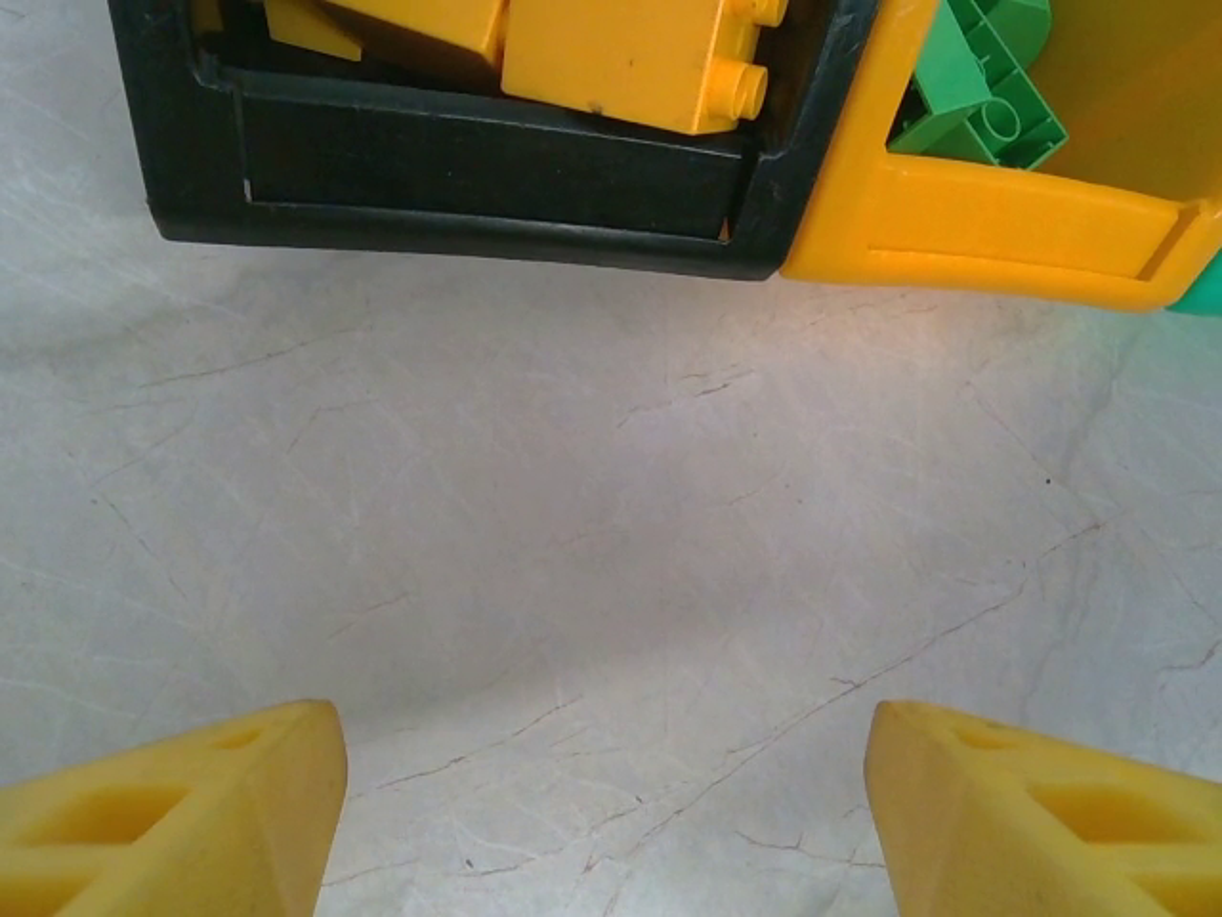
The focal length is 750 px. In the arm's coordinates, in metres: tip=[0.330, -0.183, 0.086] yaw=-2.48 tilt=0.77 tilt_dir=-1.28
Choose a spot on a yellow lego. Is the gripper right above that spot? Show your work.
Yellow lego: at (673, 65)
Going straight down, the gripper lands at: (494, 709)
Gap right in the image: about 0.013 m
Gap up in the image: about 0.106 m
Image right, in the arm's axes = (cos(yaw), sin(yaw)) = (cos(-2.48), sin(-2.48)) = (-0.789, -0.614)
Image up, in the arm's axes = (-sin(yaw), cos(yaw)) = (0.614, -0.789)
Move = gap right * image right + gap up * image up = 0.013 * (-0.789, -0.614) + 0.106 * (0.614, -0.789) = (0.055, -0.092) m
Target = tip + move = (0.330, -0.183) + (0.055, -0.092) = (0.385, -0.275) m
Length of the move = sqrt(0.055^2 + (-0.092)^2) = 0.107 m
Lined up (within 0.02 m)? 0.107 >= 0.02, so no
